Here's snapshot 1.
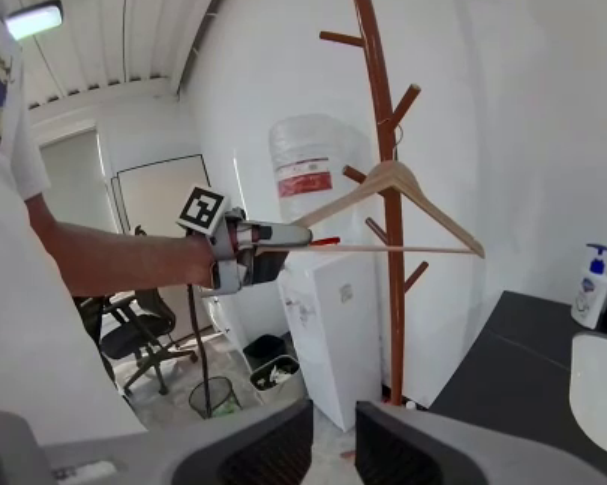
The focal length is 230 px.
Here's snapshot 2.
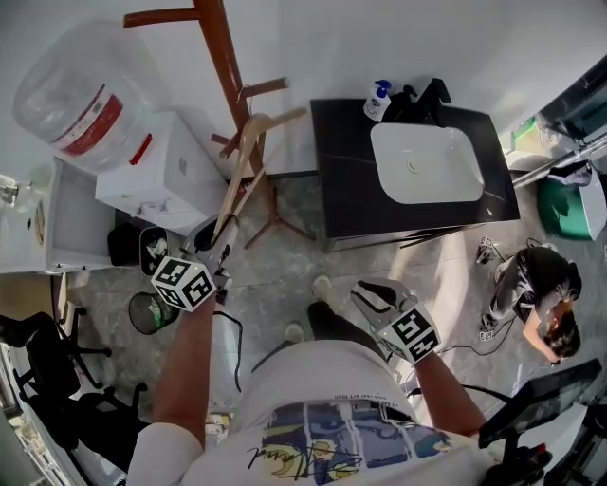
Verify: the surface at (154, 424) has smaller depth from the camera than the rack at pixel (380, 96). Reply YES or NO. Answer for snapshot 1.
NO.
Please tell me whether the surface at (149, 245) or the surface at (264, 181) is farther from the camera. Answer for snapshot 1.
The surface at (264, 181), I'd say.
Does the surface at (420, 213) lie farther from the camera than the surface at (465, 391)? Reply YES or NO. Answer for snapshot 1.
YES.
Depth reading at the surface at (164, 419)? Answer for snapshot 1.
Its depth is about 1059mm.
